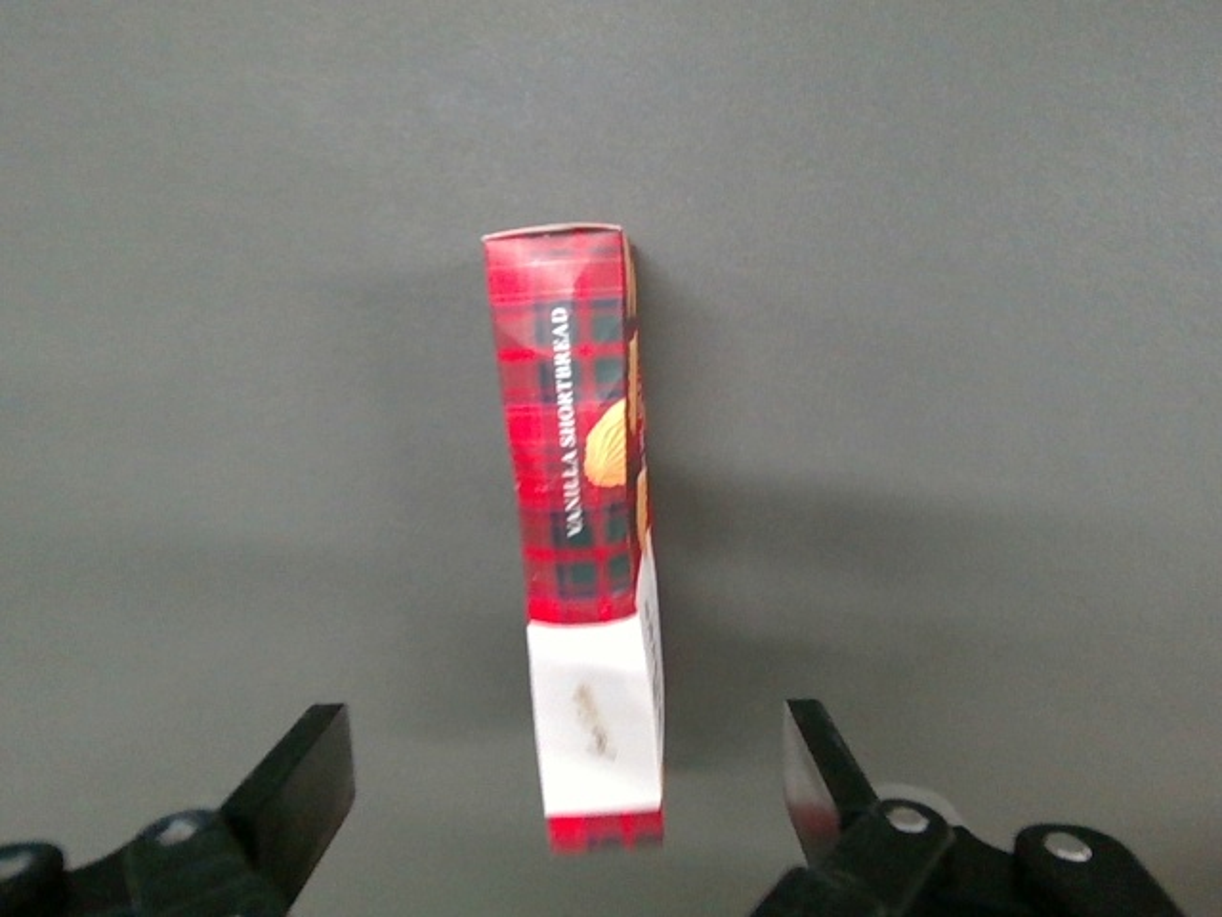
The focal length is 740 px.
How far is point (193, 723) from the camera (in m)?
0.361
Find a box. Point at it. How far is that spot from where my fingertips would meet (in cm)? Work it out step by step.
Where the fingertips would meet: pixel (561, 705), depth: about 16.3 cm
Box: pixel (562, 287), depth: about 21.6 cm
Ahead = object depth - fingertip depth = 21.6 - 16.3 = 5.3 cm
Right of the fingertips: about -0.4 cm
Down from the fingertips: about -10.5 cm
Total distance = sqrt(ahead^2 + right^2 + down^2) = sqrt(5.3^2 + (-0.4)^2 + (-10.5)^2) = 11.8 cm
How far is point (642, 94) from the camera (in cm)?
29.0
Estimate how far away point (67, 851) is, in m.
0.380
